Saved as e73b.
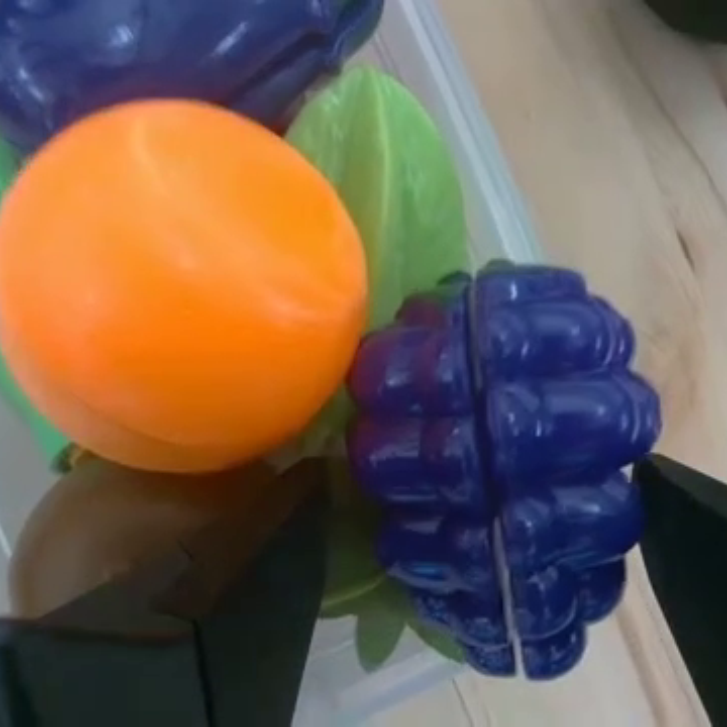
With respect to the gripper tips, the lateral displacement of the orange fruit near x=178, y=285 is 39 millimeters to the left.
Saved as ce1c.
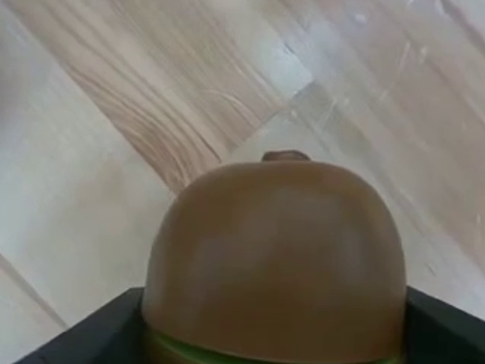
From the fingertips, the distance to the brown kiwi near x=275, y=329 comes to 30 millimeters.
